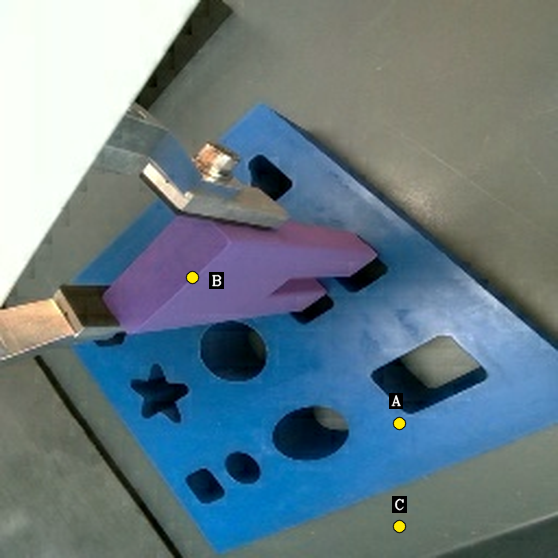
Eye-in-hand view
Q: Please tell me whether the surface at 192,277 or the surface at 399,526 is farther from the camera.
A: surface at 399,526
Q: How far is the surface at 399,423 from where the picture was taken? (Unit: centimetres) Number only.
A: 19.8
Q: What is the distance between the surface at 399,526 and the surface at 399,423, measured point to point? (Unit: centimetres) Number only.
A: 11.2
